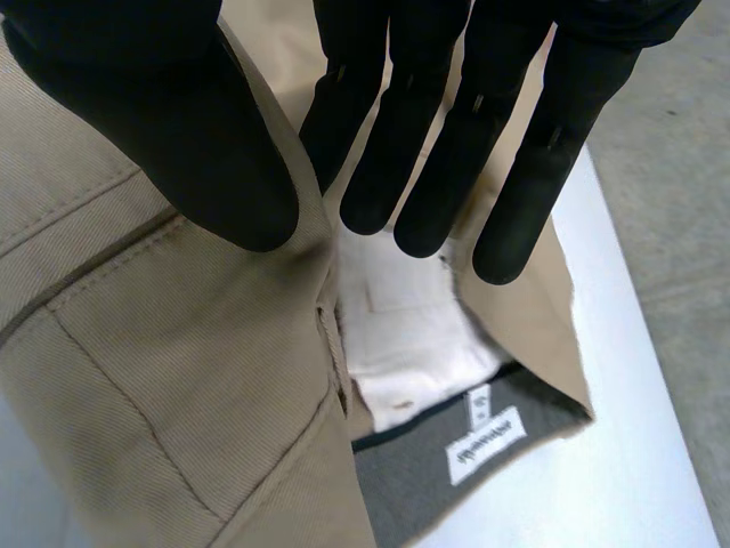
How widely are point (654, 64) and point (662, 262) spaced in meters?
0.260

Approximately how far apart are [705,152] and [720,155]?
1.6 centimetres

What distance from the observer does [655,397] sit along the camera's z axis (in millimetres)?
443

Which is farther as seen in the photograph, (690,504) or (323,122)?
(690,504)

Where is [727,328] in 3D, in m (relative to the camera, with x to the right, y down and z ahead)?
(0.373, 0.059, 0.453)

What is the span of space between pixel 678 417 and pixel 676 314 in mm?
109

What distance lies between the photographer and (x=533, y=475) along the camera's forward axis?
0.259 meters

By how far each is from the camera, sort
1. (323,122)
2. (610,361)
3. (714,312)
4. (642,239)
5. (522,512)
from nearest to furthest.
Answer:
(323,122) → (522,512) → (610,361) → (714,312) → (642,239)

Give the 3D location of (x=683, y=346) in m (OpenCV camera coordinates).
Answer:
(0.347, 0.082, 0.478)

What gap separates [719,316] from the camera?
460 millimetres

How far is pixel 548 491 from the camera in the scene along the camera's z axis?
0.263 m

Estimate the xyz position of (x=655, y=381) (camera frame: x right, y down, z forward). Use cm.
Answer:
(30.4, 11.5, 46.0)

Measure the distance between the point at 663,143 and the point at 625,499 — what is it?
42.2 cm

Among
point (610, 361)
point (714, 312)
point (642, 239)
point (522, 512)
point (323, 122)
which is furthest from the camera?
point (642, 239)

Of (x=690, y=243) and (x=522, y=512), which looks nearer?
(x=522, y=512)

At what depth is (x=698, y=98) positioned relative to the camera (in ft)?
1.703

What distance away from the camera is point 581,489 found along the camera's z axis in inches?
11.34

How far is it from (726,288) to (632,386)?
16.4cm

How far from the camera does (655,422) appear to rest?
41.7 cm

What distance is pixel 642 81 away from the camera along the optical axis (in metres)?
0.572

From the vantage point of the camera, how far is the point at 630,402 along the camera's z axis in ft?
1.294

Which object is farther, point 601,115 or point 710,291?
point 601,115

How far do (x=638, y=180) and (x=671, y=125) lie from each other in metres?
0.073
